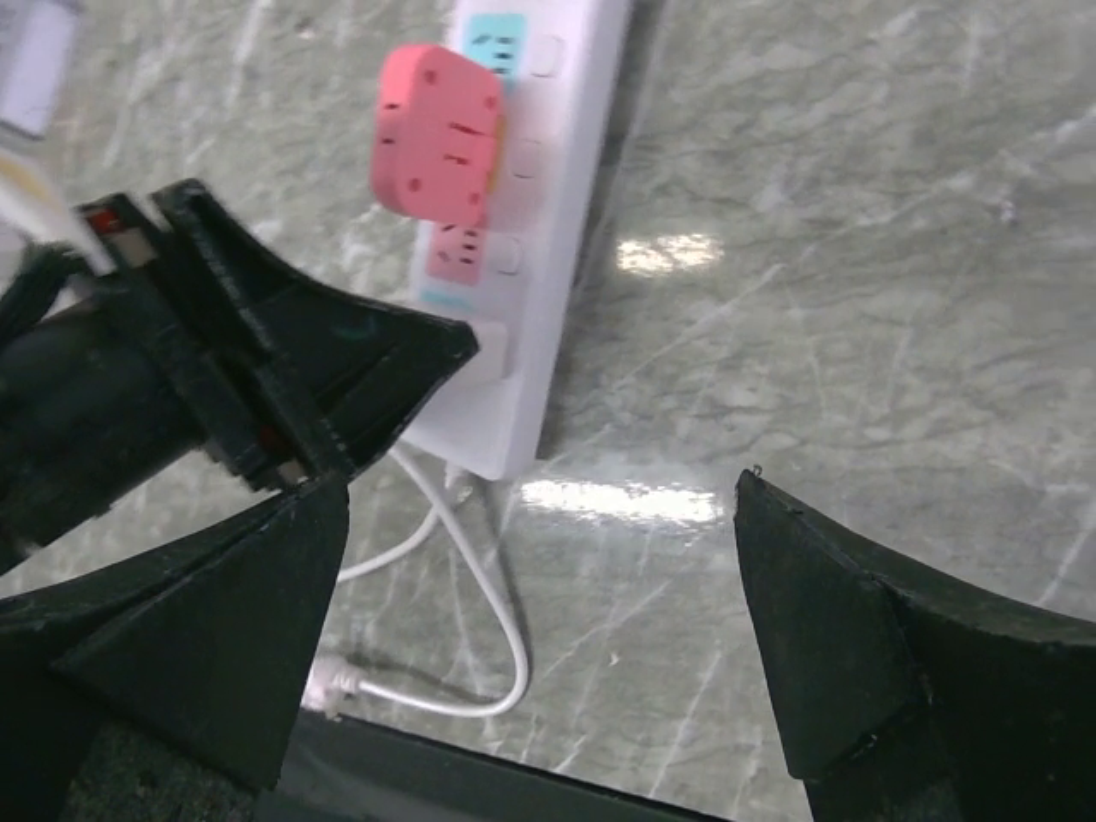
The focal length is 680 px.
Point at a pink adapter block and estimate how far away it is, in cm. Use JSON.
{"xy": [439, 101], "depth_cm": 25.1}
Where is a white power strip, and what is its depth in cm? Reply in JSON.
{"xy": [500, 278], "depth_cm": 31.0}
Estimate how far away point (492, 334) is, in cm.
31.0
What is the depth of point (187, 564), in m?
0.093
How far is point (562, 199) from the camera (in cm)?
29.6
